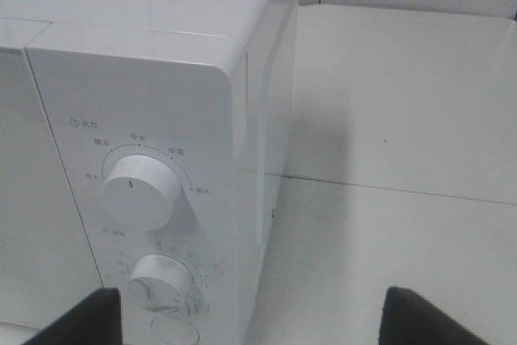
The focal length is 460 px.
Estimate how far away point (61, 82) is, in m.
0.209
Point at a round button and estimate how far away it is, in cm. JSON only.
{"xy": [172, 329], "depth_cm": 32.8}
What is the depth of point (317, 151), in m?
0.577
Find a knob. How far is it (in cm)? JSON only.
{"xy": [141, 189], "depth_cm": 22.1}
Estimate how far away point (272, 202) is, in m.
0.438
